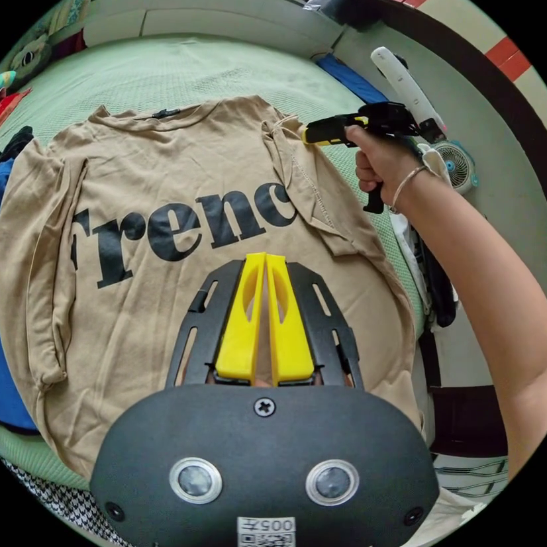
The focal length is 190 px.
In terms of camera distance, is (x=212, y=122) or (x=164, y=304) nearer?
(x=164, y=304)

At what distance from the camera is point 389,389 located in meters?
0.26

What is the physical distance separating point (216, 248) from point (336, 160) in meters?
0.31

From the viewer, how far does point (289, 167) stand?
0.884 ft

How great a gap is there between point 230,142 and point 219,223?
153 millimetres

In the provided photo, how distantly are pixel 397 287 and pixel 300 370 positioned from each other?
11.63 inches

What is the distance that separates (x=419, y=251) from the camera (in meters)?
0.33

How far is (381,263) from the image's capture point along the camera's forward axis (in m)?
0.28

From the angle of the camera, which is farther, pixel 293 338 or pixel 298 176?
pixel 298 176

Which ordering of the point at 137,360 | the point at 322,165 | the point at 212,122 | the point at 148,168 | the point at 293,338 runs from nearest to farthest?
the point at 293,338, the point at 137,360, the point at 148,168, the point at 212,122, the point at 322,165

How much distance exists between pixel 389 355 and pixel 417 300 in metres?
0.15

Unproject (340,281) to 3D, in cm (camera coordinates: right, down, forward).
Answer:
(9.4, 1.1, 25.3)

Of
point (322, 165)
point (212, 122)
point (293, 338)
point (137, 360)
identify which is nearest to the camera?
point (293, 338)

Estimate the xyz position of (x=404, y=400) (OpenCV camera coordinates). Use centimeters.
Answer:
(24.5, 24.1, 24.9)

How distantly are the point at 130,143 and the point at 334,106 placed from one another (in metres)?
0.67

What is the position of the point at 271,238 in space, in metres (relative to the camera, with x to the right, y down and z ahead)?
(-0.002, -0.045, 0.231)

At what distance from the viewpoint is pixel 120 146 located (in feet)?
0.55

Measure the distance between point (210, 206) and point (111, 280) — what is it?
0.14m

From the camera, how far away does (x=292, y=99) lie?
1.244ft

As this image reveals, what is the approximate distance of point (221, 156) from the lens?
0.23 meters

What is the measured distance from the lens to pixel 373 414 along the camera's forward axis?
4.5cm

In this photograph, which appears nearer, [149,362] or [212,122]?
[149,362]

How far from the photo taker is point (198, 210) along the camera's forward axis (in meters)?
0.20
